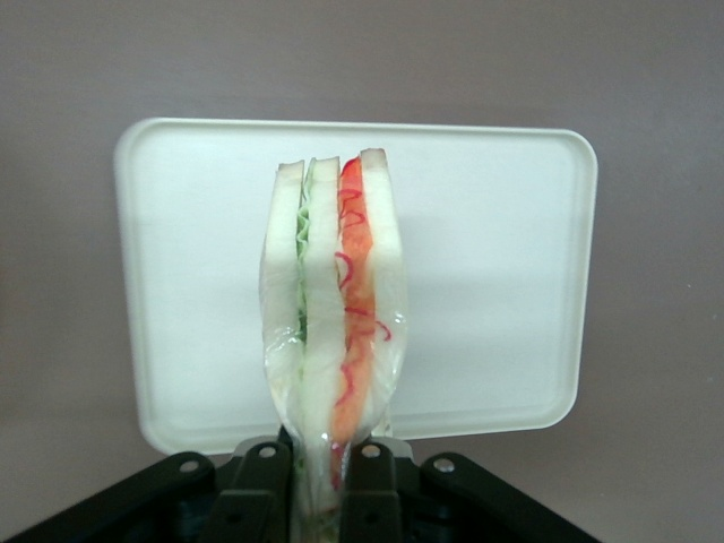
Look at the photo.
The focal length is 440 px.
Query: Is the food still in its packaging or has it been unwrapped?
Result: It is still wrapped in clear plastic.
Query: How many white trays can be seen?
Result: One
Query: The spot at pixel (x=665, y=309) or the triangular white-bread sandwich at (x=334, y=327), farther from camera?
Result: spot at pixel (x=665, y=309)
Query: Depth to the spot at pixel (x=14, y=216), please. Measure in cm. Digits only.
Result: 32.0
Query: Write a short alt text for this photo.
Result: A robot gripper holds a plastic-wrapped sandwich over a white tray on a plain grey-brown surface.
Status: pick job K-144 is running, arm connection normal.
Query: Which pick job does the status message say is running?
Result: K-144
